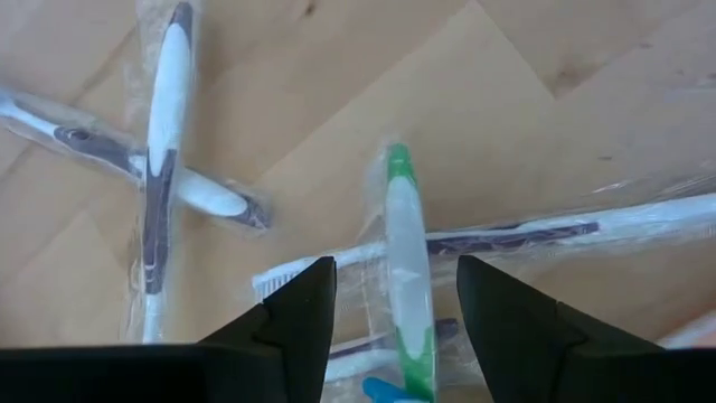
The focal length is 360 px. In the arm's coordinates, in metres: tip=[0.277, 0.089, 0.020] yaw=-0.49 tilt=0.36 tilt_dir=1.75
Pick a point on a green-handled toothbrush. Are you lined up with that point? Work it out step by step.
Green-handled toothbrush: at (405, 258)
Where the gripper would land: (399, 259)
Gap right in the picture ≈ 0.002 m
Gap up in the picture ≈ 0.001 m
Picture right, in the arm's axes = (cos(yaw), sin(yaw)) = (cos(-0.49), sin(-0.49)) = (0.882, -0.471)
Picture up, in the arm's axes = (-sin(yaw), cos(yaw)) = (0.471, 0.882)
Move = gap right × picture right + gap up × picture up = 0.002 × (0.882, -0.471) + 0.001 × (0.471, 0.882) = (0.002, 0.000) m
Target = tip + move = (0.277, 0.089) + (0.002, 0.000) = (0.279, 0.089) m
Distance to move = √(0.002² + 0.000²) = 0.002 m
Lined up (within 0.02 m)? 0.002 < 0.02, so yes
